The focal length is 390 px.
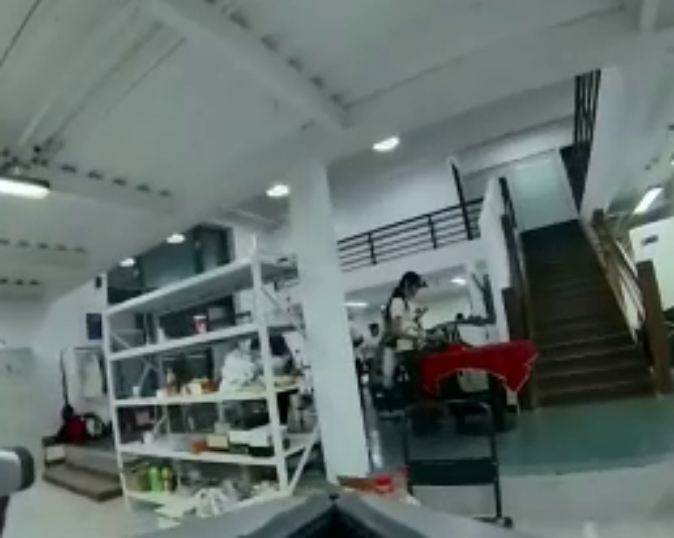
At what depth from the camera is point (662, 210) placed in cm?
476.7

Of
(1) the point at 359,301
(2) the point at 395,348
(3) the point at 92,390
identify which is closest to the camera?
(2) the point at 395,348

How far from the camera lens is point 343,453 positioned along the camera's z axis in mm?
2495

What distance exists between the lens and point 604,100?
10.260ft

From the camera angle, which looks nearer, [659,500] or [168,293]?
[659,500]

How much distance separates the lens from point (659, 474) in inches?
63.99

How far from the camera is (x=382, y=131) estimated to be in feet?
9.061

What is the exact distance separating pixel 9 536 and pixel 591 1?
19.078ft

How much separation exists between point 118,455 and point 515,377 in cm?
360.0

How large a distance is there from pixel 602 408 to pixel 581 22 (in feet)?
10.234

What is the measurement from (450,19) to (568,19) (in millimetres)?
751

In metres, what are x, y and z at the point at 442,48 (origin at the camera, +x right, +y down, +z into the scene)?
(0.647, -1.376, 2.266)

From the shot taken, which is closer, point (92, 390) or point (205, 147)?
point (205, 147)

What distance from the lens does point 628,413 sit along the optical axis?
2.729 metres

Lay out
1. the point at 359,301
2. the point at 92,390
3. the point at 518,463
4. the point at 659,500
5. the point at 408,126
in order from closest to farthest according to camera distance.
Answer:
the point at 659,500
the point at 518,463
the point at 408,126
the point at 92,390
the point at 359,301

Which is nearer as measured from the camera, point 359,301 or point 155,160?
point 155,160

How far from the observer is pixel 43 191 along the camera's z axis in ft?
7.730

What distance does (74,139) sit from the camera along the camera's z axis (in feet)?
8.138

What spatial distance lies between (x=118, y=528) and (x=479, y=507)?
283.8 cm

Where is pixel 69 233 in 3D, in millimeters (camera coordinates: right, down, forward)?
(-3063, -454, 4043)

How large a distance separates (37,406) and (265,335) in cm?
507.6

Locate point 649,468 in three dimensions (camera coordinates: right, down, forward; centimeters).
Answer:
(172.5, 106.1, 166.4)

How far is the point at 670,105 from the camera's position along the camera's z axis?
9.491 ft
